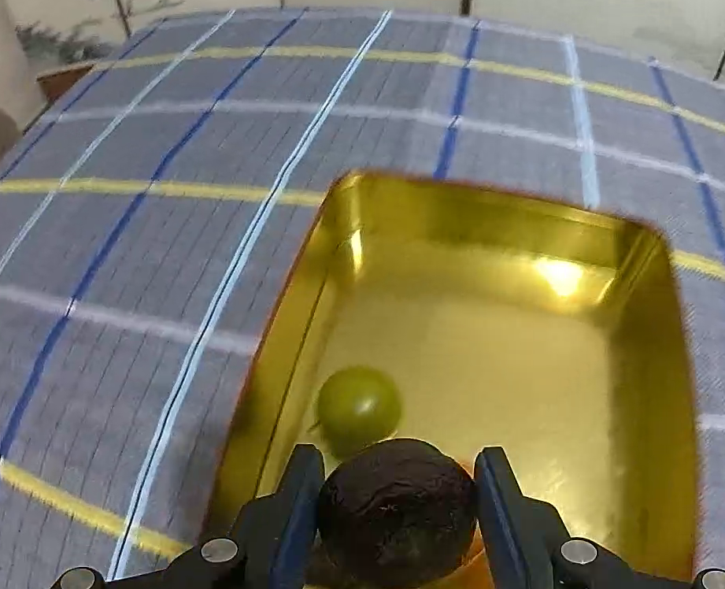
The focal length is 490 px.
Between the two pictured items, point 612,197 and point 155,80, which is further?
point 155,80

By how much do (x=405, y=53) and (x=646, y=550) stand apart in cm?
44.7

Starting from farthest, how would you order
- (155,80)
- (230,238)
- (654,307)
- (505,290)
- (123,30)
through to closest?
(123,30) > (155,80) > (230,238) > (505,290) > (654,307)

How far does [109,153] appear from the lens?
1.198ft

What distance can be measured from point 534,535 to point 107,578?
0.20m

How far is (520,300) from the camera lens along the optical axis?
9.79 inches

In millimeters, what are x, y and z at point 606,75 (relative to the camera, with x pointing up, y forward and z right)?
(228, 410, 242)

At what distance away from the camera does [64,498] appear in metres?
0.20

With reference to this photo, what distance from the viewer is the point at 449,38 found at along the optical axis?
451 mm

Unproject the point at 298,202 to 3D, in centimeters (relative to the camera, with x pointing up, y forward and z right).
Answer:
(5.9, 30.6, -4.1)

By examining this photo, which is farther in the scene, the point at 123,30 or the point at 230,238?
the point at 123,30

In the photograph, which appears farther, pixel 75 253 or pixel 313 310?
pixel 75 253

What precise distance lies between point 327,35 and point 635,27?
59.2 centimetres

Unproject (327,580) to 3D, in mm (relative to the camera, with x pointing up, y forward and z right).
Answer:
(-116, 173, -16)

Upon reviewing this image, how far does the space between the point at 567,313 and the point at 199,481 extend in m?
0.20

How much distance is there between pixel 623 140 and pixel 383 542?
36.7cm

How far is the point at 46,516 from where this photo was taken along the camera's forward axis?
191mm

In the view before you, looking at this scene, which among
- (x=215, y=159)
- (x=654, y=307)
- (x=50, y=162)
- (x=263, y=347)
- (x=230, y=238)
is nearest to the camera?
(x=263, y=347)

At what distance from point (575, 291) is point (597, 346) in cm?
3.5

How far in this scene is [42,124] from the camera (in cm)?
42.5

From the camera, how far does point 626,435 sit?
0.20m

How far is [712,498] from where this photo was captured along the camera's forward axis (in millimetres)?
175

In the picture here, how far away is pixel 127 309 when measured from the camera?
0.868 ft
